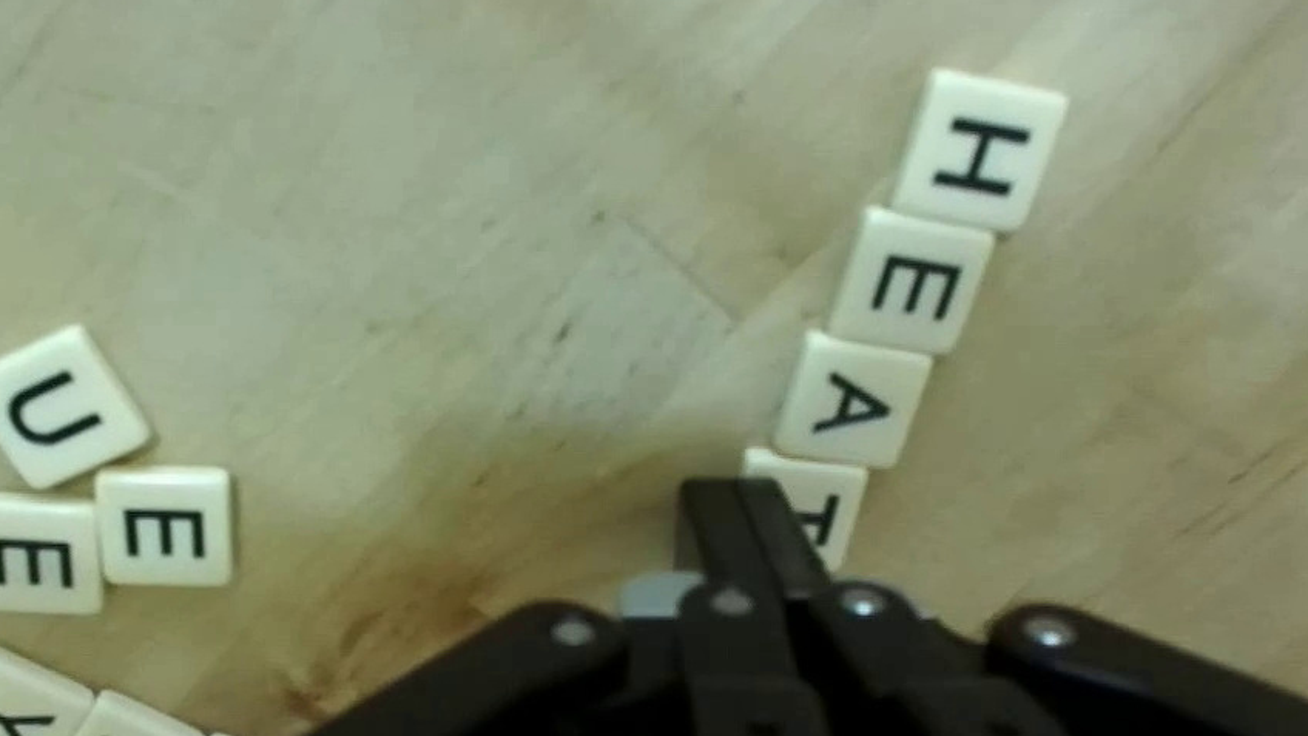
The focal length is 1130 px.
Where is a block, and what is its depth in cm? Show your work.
Pixel: (50, 400)
Endpoints: (17, 349), (92, 468)
Size in the image = √((92 - 17)² + (468 - 349)²) = 141 px
Real size ≈ 1.9 cm
Depth = focal length × real size / size in the image = 1130 × 1.9 / 141 = 15.2 cm
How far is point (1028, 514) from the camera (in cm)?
18.0
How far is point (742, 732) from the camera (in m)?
0.096
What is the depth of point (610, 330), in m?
0.161
